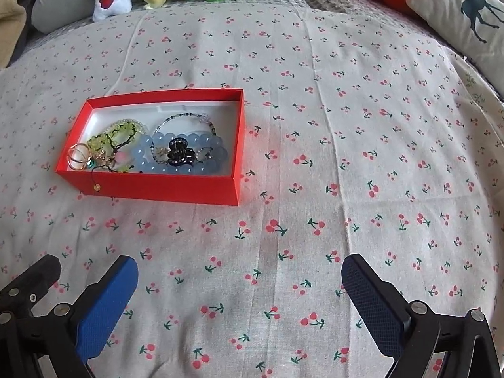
Sliding the camera sideways to get the small yellow bead at 96,187 out of the shot quickest, which way should it move, left or right? Right
After swapping the positions of the small yellow bead at 96,187 and the black hair clip in an editor, which side of the black hair clip is the small yellow bead at 96,187 on, right or left? Right
If the cherry-print cloth at 358,166 had to be moved to sit on the centre marker, should it go left or right? Left
